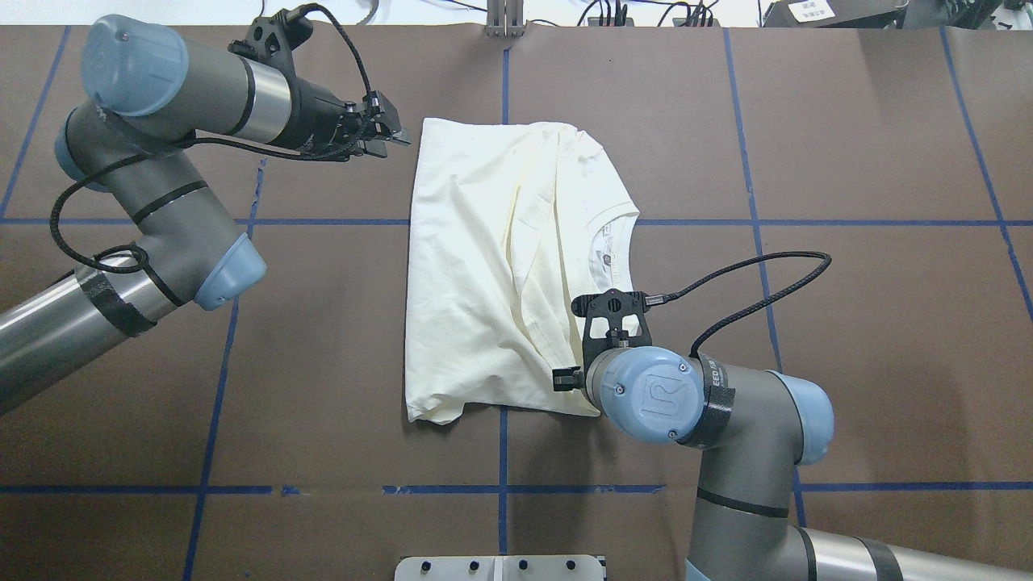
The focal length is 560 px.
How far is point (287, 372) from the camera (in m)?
0.81
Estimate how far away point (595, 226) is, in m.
0.89
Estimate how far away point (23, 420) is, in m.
0.78
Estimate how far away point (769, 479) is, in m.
0.46
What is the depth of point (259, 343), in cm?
82.4
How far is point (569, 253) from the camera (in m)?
0.86
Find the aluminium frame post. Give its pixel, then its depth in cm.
(505, 18), 99.2 cm
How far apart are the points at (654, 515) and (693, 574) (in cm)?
28.4
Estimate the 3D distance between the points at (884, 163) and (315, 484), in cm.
101.8
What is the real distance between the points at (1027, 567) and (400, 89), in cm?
114.9
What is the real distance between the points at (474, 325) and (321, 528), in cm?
33.3
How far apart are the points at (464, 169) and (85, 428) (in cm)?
64.8
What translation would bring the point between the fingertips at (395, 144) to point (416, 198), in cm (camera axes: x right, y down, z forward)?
-0.5, 4.3, 16.8
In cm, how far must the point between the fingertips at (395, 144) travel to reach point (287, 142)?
17.4
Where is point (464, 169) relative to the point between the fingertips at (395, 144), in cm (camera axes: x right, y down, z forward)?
7.2, -0.3, 16.7
